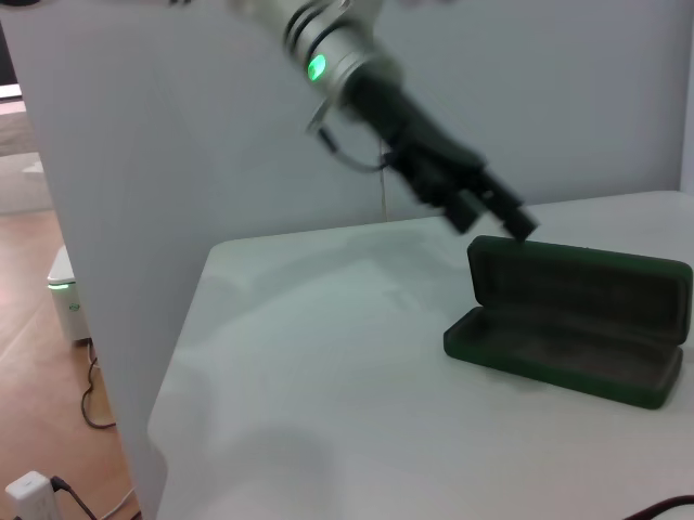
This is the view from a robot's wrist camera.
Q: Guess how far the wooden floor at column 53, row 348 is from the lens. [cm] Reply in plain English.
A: The distance from the camera to the wooden floor at column 53, row 348 is 205.4 cm.
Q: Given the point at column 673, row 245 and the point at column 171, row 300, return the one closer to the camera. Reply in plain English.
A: Of the two, the point at column 673, row 245 and the point at column 171, row 300, the one nearest the camera is the point at column 673, row 245.
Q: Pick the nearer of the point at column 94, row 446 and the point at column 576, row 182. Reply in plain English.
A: In the depth comparison of the point at column 94, row 446 and the point at column 576, row 182, the closer one is the point at column 576, row 182.
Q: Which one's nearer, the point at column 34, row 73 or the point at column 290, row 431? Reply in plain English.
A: Weighing the point at column 34, row 73 against the point at column 290, row 431 for camera distance, the nearer is the point at column 290, row 431.
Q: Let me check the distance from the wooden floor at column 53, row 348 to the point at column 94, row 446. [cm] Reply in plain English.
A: In the real scene, the wooden floor at column 53, row 348 and the point at column 94, row 446 are separated by 56.5 cm, point to point.
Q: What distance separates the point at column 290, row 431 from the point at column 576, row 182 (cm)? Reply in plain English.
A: distance from the point at column 290, row 431 to the point at column 576, row 182 is roughly 54.8 cm
